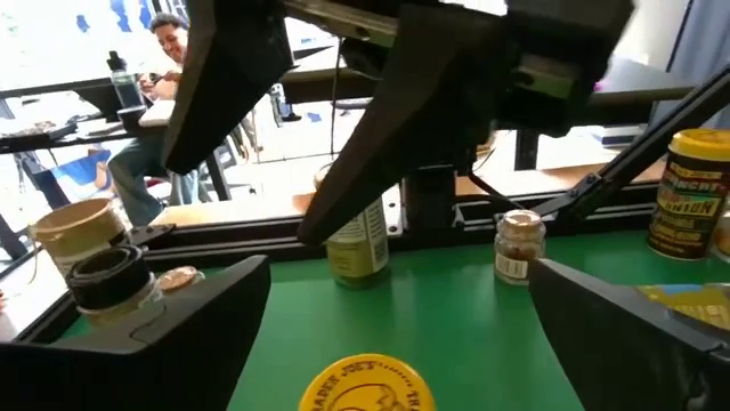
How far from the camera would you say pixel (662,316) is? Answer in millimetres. Approx. 70 mm
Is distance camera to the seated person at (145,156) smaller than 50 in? No
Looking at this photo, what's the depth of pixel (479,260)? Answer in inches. Approx. 14.1 in
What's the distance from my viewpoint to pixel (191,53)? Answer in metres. Approx. 0.141 m
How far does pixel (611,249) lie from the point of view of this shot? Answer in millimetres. Approx. 352 mm
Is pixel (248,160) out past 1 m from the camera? Yes
